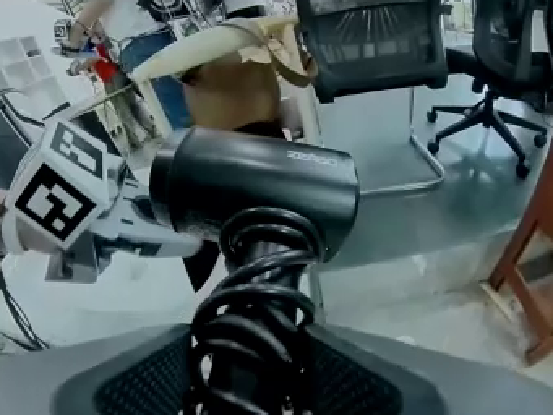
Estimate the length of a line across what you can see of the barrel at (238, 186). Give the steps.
Actual span ≈ 11.0 cm
Opposite edges: (149, 168), (355, 211)
Span in pixels = √((355 − 149)² + (211 − 168)²) = 210 px
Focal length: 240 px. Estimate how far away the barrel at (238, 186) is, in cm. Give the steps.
Depth = focal length × actual span / span in pixels = 240 × 11.0 / 210 = 12.6 cm
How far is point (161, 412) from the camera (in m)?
0.079
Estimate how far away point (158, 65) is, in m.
0.441
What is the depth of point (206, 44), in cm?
40.2
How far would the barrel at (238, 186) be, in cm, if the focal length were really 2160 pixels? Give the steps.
Depth = focal length × actual span / span in pixels = 2160 × 11.0 / 210 = 113.1 cm
